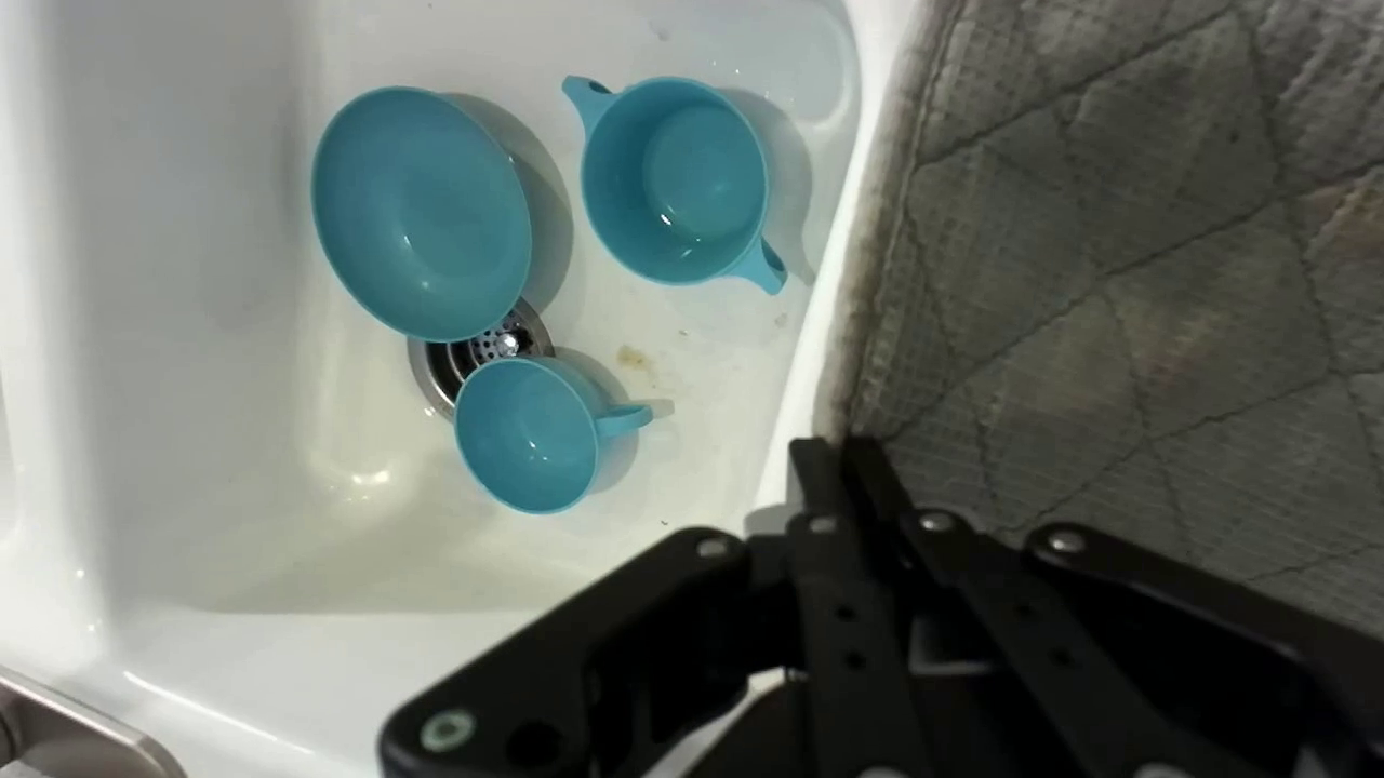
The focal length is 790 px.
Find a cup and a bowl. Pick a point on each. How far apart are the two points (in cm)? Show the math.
Cup: at (523, 433), depth ≈ 50.7 cm
Bowl: at (422, 211), depth ≈ 48.0 cm
Offset in the image plane ≈ 14.7 cm
Depth offset = 50.7 − 48.0 = 2.7 cm
Distance = √(offset in the image plane² + depth offset²) = √(14.7² + 2.7²) = 14.9 cm
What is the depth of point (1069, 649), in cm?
9.0
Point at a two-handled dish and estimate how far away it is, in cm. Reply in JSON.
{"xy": [676, 179], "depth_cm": 42.5}
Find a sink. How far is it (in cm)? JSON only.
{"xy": [196, 323], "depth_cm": 46.2}
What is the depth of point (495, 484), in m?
0.491
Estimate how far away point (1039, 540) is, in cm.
12.1
